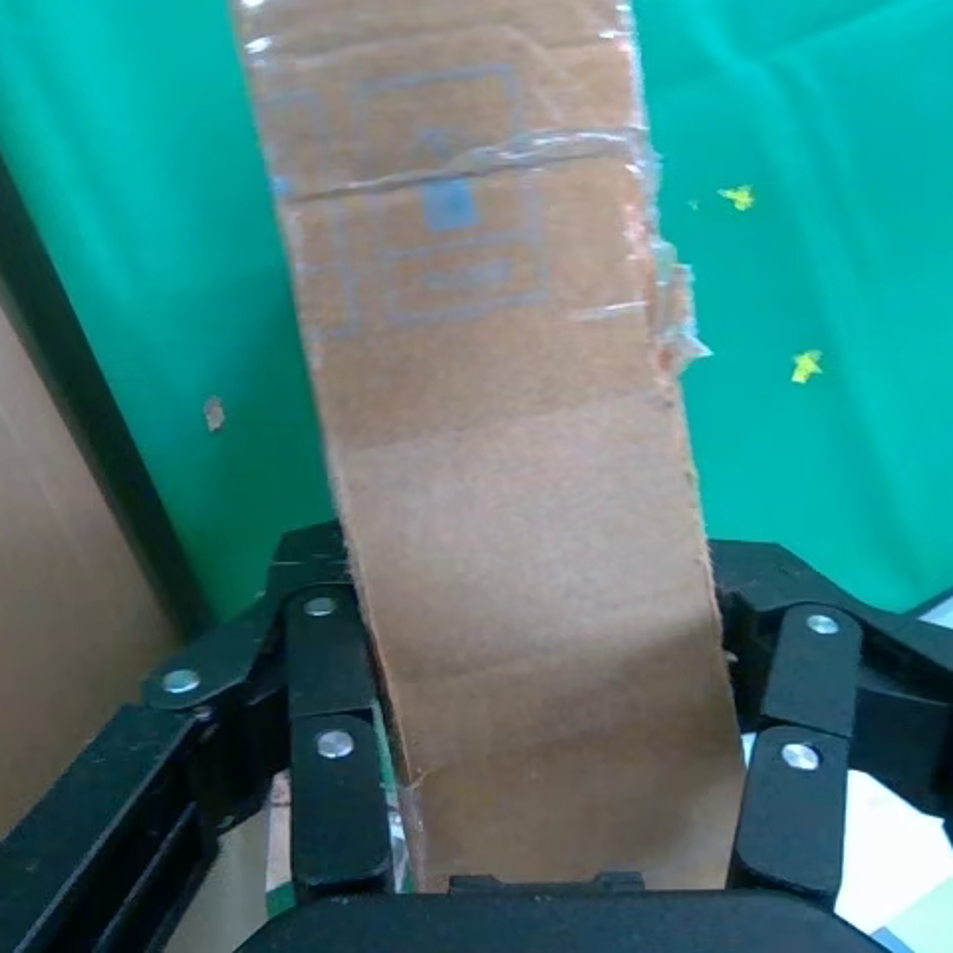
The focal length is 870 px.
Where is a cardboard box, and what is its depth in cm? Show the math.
Location: (509, 495)
Opposite edges: (329, 471), (682, 402)
Span in the image = √((682 − 329)² + (471 − 402)²) = 360 px
Real span ≈ 4.8 cm
Distance = focal length × real span / span in the image = 870 × 4.8 / 360 = 11.6 cm
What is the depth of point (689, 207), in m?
0.353
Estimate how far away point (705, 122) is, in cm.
35.3
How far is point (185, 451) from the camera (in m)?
0.331
